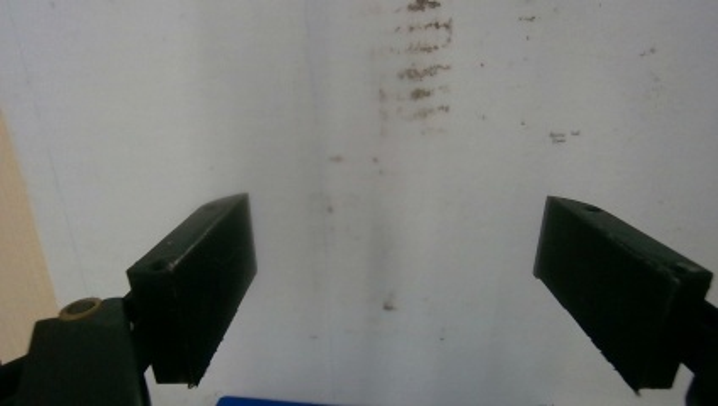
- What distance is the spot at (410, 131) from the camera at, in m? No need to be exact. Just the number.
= 0.21
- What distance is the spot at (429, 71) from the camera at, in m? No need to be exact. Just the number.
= 0.20
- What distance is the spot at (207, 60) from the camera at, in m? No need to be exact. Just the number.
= 0.21
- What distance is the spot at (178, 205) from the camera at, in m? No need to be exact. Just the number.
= 0.24
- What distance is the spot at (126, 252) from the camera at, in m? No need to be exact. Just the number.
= 0.25
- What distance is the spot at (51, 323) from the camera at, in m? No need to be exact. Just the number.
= 0.06
